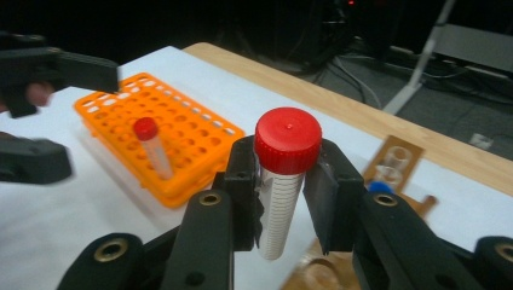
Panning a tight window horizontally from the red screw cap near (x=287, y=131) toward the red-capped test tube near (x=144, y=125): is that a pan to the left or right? left
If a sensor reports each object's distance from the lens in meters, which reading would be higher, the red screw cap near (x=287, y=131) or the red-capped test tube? the red-capped test tube
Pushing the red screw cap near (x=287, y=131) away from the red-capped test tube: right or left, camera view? right
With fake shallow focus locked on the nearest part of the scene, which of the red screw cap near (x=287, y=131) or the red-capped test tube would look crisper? the red screw cap
